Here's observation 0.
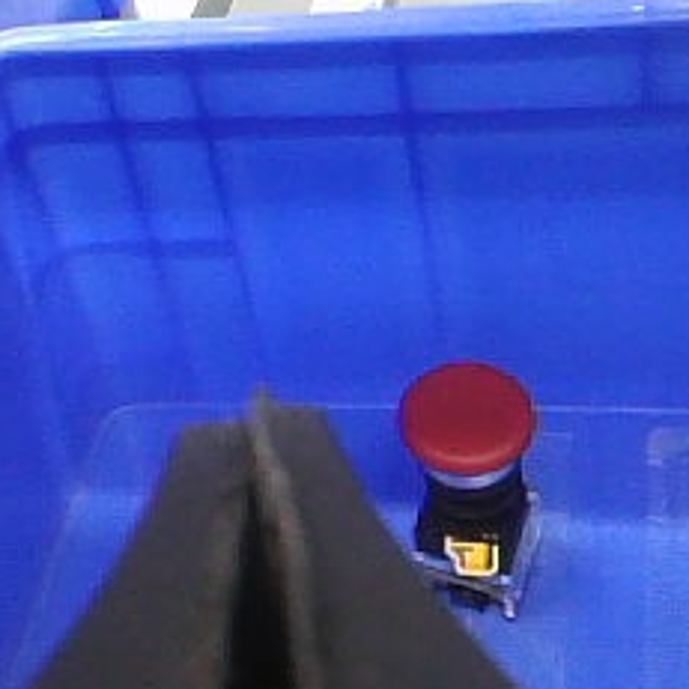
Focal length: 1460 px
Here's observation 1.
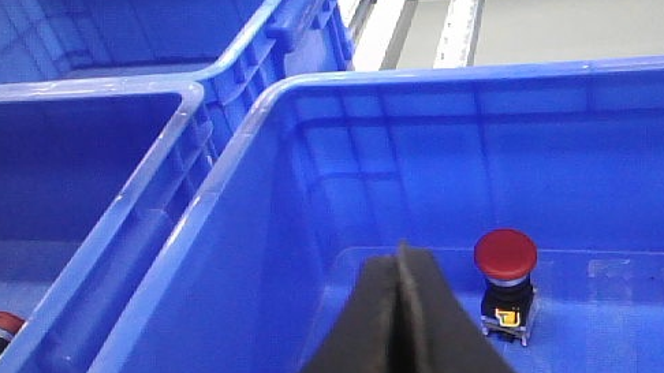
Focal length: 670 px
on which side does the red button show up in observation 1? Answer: right
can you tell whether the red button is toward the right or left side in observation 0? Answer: right
